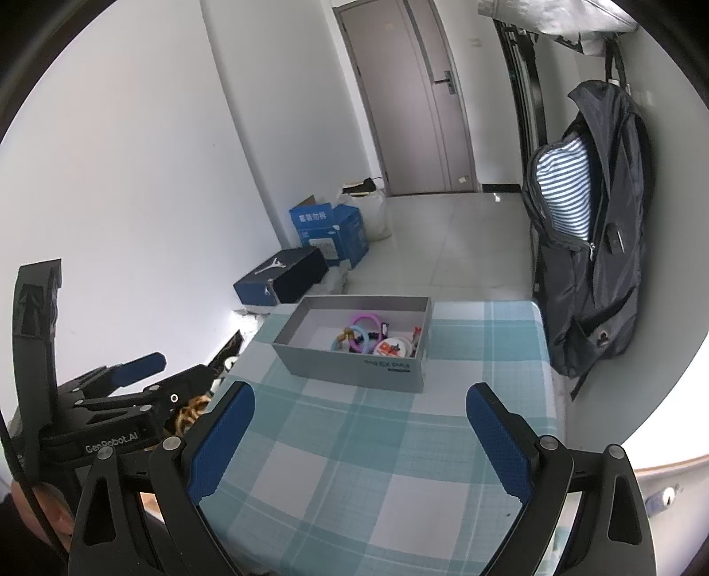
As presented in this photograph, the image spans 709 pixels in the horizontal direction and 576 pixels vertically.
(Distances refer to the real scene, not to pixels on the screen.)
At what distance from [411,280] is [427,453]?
1045 millimetres

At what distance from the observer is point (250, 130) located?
106.5 cm

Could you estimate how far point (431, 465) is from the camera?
0.219 metres

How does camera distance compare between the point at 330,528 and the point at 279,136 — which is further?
the point at 279,136

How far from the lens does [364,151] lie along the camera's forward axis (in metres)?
2.112

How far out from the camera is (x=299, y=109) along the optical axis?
1332 mm

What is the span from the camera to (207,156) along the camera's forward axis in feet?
2.857

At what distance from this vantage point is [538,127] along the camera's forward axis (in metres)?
0.531

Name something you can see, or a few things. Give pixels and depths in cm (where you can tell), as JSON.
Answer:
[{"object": "box", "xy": [355, 363], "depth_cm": 28.6}, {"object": "black nylon backpack", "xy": [594, 248]}]

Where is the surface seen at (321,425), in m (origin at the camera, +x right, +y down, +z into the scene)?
(-0.045, 0.133, 0.286)

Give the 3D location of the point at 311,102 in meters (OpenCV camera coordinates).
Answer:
(-0.329, -1.356, 1.419)

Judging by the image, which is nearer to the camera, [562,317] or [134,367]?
[134,367]

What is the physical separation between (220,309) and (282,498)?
98.5 centimetres

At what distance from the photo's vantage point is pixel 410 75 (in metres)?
1.585

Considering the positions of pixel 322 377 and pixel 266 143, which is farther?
pixel 266 143

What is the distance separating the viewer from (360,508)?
202 millimetres

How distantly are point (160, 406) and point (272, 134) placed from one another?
1500 millimetres

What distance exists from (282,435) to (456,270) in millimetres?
1102
